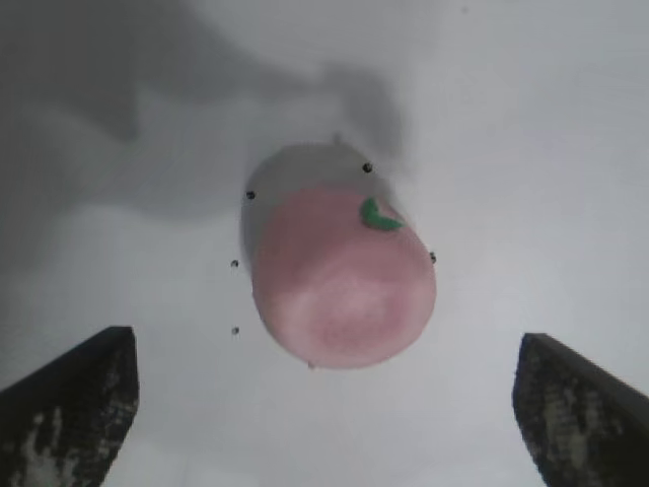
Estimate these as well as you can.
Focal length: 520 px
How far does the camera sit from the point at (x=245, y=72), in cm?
20.5 centimeters
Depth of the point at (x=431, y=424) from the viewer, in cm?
22.4 centimeters
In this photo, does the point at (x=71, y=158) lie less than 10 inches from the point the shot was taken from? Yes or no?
Yes
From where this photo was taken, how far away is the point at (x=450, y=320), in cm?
21.7 centimeters
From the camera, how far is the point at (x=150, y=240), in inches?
8.5 inches
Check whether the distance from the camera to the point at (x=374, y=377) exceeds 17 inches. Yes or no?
No
